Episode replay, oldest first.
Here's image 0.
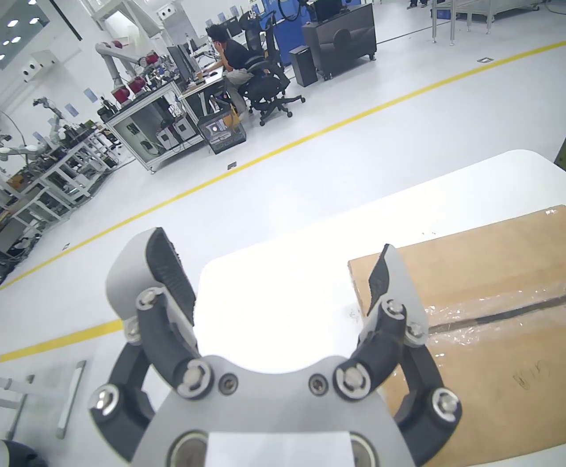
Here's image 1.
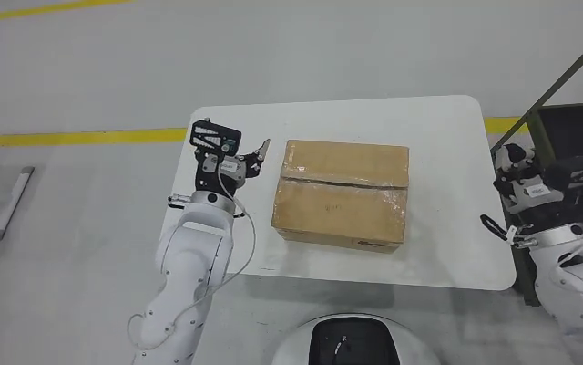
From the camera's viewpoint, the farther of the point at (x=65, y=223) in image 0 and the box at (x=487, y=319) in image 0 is the point at (x=65, y=223) in image 0.
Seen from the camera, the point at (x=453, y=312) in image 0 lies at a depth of 0.8 feet.
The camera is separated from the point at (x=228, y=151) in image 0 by 8.7 feet.
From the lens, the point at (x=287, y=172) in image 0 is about 6.2 feet away.
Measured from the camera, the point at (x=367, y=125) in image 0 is 6.2 feet away.
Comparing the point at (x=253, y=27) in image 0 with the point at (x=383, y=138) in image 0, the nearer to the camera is the point at (x=383, y=138) in image 0.
